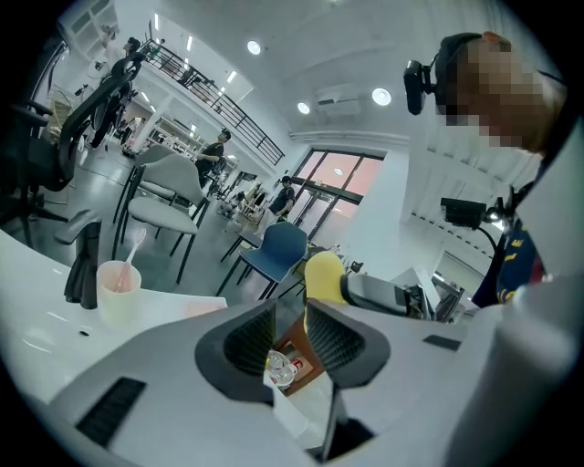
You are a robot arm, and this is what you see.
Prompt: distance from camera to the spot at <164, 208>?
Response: 715 mm

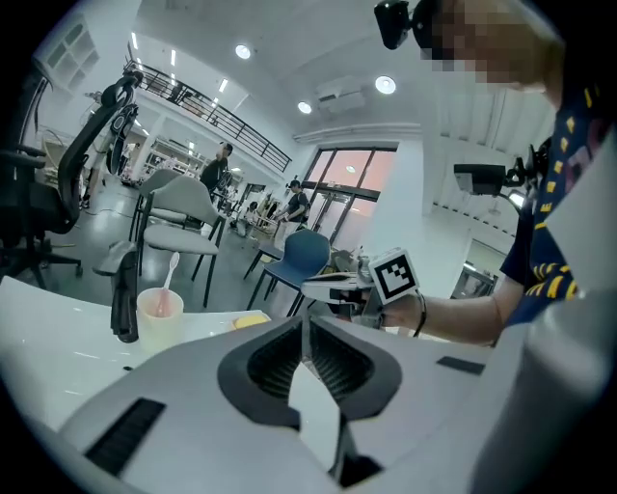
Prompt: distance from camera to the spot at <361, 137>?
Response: 4037 mm

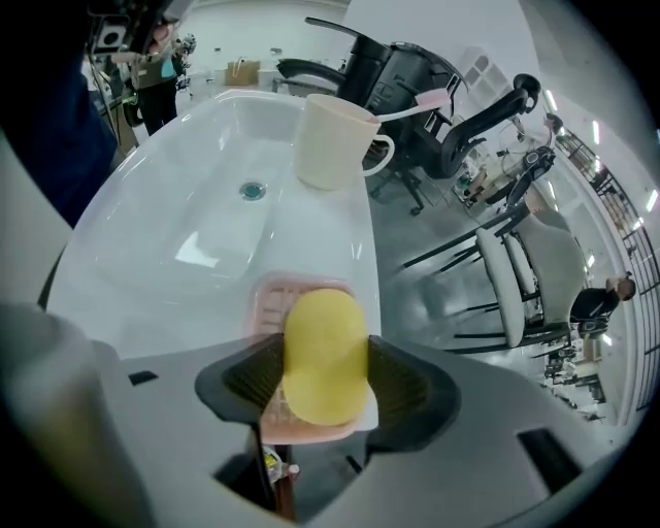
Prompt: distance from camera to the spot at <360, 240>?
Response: 167 mm

